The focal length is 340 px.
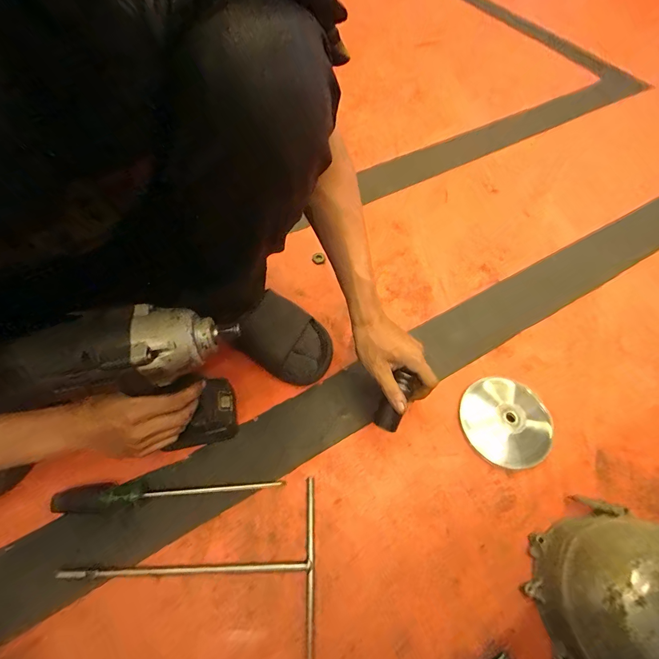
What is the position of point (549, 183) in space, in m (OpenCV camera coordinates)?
(0.519, -0.343, 0.800)

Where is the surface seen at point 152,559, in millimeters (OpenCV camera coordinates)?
(-217, 281, 416)

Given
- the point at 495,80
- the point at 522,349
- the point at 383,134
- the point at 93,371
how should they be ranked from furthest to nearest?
the point at 495,80 → the point at 383,134 → the point at 522,349 → the point at 93,371

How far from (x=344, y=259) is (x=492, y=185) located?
21.30 inches

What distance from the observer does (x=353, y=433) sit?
19.78 inches

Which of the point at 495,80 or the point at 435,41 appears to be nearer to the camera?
the point at 495,80

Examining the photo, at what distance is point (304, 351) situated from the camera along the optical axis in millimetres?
517

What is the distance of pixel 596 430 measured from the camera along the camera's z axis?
20.01 inches

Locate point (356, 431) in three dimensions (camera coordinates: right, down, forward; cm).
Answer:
(4.0, 15.1, 50.5)

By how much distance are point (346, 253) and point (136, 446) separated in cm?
32.0

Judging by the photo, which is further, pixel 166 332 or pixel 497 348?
pixel 497 348

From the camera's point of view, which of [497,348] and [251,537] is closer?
[251,537]

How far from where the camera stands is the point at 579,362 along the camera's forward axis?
57.0cm

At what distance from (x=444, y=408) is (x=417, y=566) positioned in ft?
0.686

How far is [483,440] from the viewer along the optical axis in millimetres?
488

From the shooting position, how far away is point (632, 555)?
0.355 m

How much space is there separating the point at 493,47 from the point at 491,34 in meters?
0.069

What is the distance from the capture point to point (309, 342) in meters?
0.526

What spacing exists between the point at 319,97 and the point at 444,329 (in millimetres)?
461

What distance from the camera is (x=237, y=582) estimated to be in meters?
0.416

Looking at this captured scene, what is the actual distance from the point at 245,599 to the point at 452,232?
718mm

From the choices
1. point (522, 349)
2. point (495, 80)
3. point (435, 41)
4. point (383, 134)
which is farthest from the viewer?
point (435, 41)

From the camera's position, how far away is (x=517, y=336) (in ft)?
1.923
